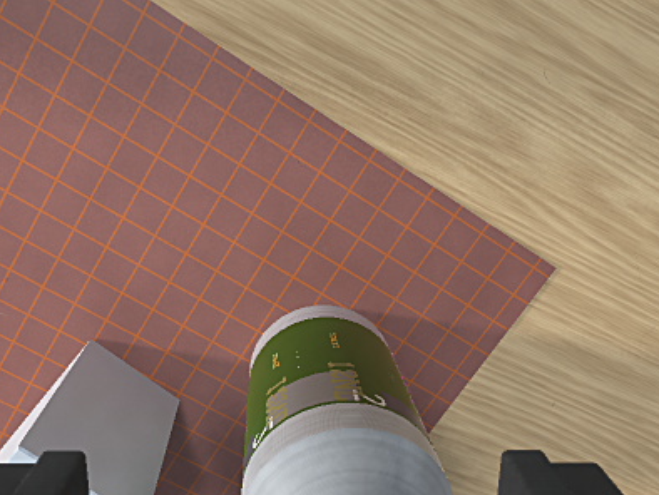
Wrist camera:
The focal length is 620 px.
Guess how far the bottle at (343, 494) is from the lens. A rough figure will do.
170 millimeters.

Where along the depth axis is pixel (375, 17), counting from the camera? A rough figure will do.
255 millimeters.

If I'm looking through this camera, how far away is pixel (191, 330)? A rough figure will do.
280 millimeters.

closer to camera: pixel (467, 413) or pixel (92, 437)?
Pixel (92, 437).

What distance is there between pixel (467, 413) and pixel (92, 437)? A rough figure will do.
178 millimeters.

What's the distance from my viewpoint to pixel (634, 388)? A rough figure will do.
312 millimeters.

